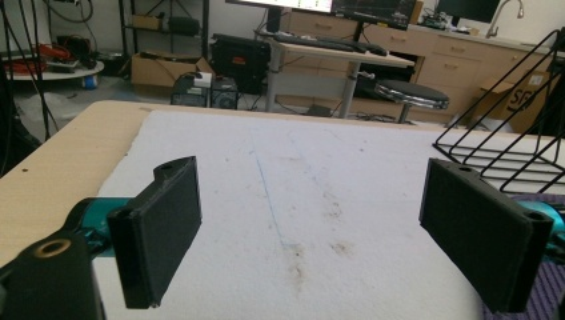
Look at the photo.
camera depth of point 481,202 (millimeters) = 76
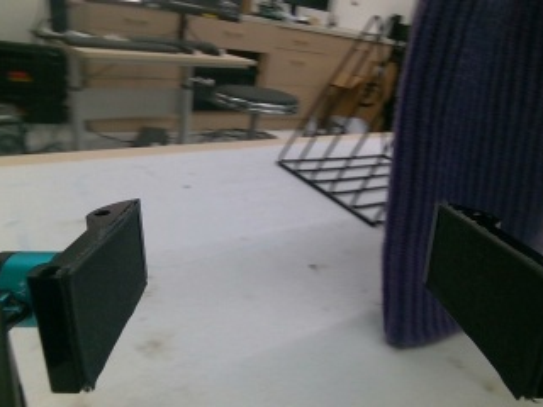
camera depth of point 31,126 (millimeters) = 2386
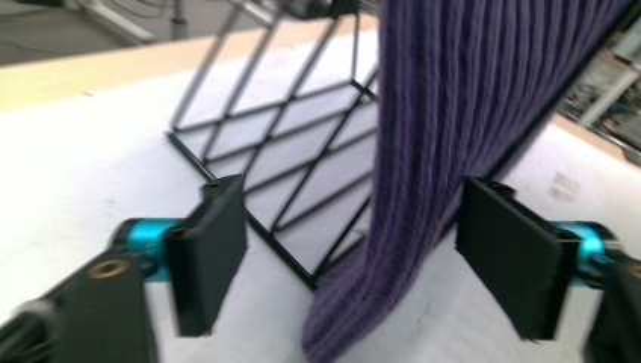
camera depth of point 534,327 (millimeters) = 69
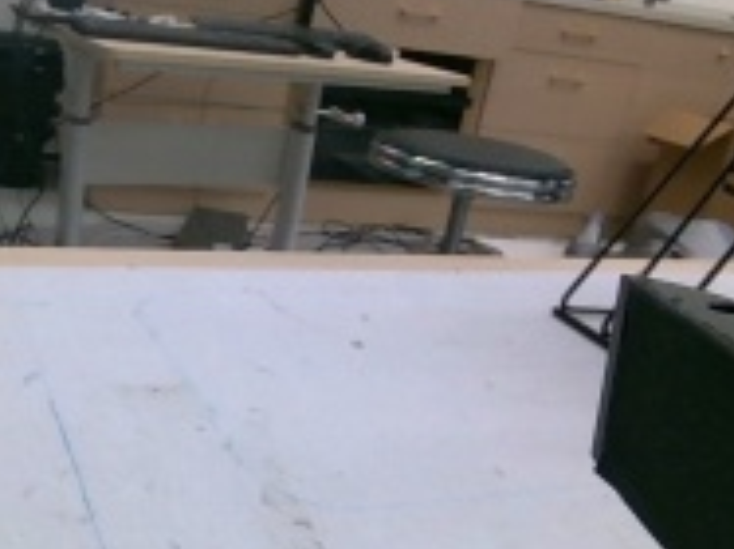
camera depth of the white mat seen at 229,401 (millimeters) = 315
